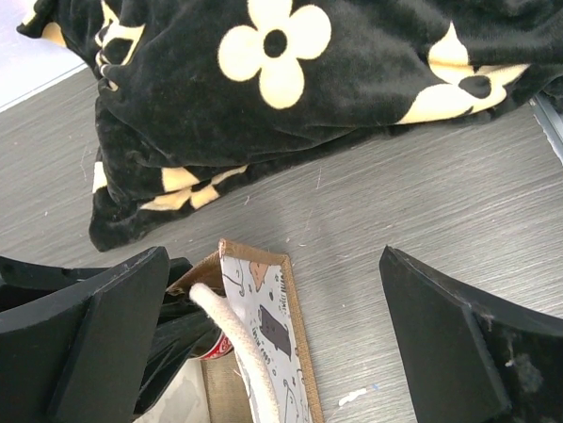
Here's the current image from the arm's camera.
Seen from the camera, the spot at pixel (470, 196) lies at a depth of 38.9 cm.
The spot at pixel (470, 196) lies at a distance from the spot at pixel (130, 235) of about 40.7 cm.
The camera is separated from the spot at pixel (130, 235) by 47.7 cm.
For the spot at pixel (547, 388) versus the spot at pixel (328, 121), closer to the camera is the spot at pixel (547, 388).
